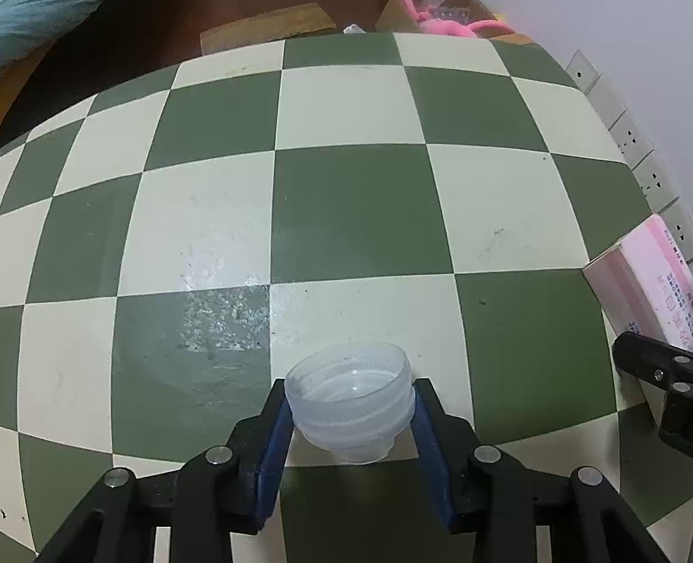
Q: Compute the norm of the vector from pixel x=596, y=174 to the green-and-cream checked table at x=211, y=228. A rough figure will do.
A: about 22 cm
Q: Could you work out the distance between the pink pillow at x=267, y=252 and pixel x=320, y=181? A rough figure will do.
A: No pink pillow in view, so I can't say.
